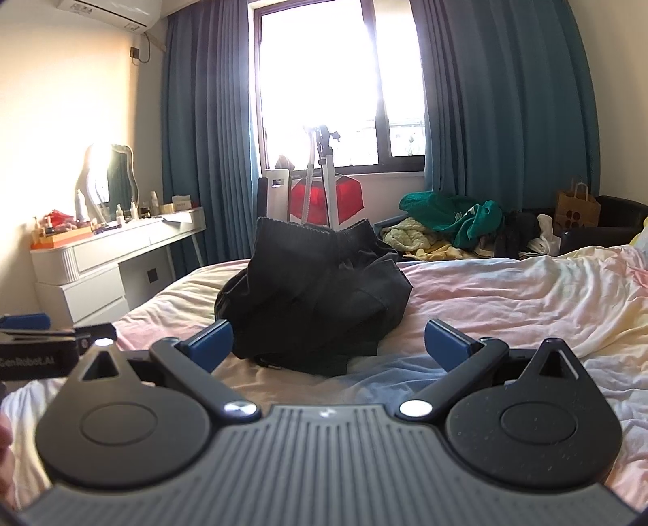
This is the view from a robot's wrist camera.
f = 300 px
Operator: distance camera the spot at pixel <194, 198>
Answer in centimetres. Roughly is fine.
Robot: 196 centimetres
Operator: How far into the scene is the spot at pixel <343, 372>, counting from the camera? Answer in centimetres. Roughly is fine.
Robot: 39 centimetres
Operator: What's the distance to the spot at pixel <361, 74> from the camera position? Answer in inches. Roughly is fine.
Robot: 73 inches
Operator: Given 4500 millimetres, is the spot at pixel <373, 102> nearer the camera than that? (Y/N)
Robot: Y
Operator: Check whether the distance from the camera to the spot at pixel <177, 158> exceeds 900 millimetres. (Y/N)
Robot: Y
